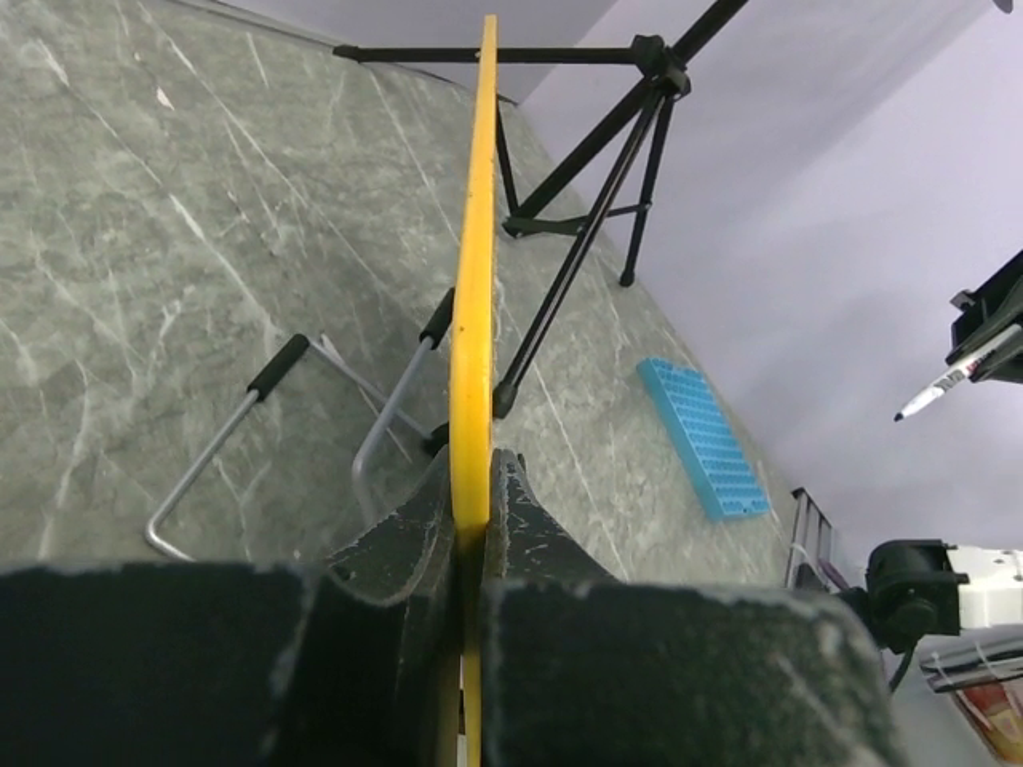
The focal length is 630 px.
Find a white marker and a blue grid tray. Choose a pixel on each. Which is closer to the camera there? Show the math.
White marker: pixel (961, 371), depth: about 37.1 cm
Blue grid tray: pixel (708, 448), depth: about 68.2 cm
Depths: 37.1 < 68.2
Answer: white marker
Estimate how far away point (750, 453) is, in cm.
84.1
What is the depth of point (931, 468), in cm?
81.7
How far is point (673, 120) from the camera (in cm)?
85.0
